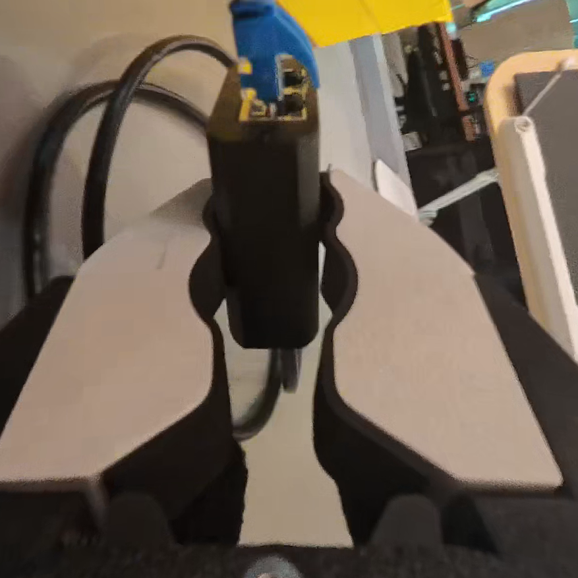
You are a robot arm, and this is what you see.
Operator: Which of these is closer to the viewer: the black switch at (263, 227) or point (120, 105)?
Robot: black switch at (263, 227)
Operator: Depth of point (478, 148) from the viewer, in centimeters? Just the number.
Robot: 165.6
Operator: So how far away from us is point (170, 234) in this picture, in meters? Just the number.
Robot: 0.102
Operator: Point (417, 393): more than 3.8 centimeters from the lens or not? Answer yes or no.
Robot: Yes
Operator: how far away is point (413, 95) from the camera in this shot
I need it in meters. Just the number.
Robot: 2.923
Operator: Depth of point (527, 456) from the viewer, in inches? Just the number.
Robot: 2.7
